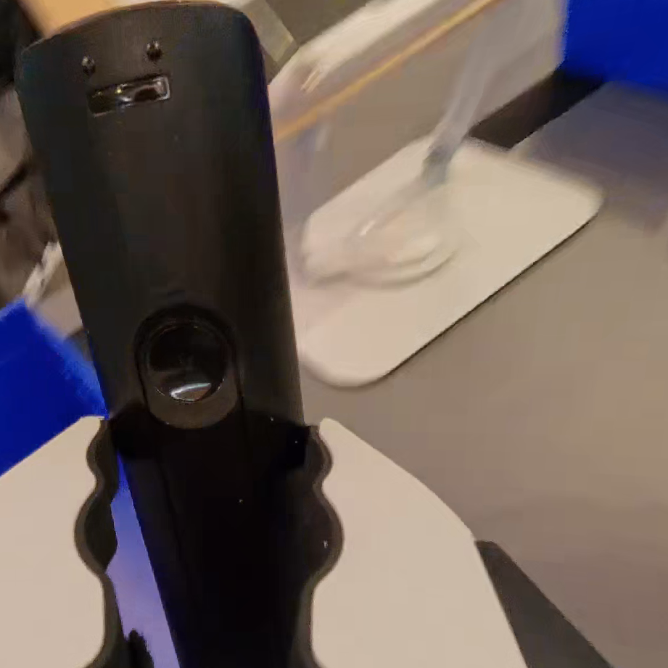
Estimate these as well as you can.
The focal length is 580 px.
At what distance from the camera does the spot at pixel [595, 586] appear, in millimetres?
290 mm from the camera.

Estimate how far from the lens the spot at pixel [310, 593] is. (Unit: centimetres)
Somewhere near 7.8 cm.

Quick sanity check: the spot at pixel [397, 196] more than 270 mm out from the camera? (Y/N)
Y

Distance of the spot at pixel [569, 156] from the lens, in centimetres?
That's 53.0 cm.

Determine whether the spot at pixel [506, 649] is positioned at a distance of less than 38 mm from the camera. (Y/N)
N

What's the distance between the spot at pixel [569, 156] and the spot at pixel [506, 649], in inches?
About 19.9 in apart.

